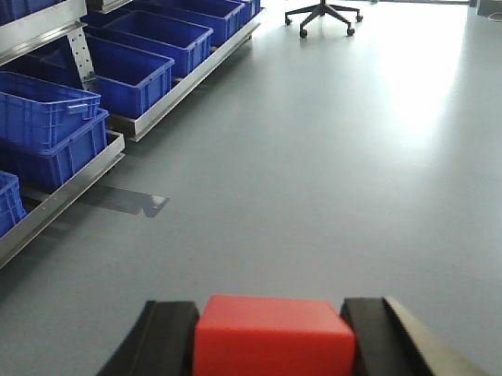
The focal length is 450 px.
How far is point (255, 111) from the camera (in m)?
2.515
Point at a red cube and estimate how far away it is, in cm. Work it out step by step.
Position in the image: (274, 357)
Opposite edges: (194, 368), (352, 368)
Span in pixels = 352 - 194 = 158 px
Real span ~ 3.4 cm
Depth = focal length * real span / span in pixels = 450 * 3.4 / 158 = 9.7 cm
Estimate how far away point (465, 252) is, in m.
1.565
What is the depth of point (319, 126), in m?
2.337
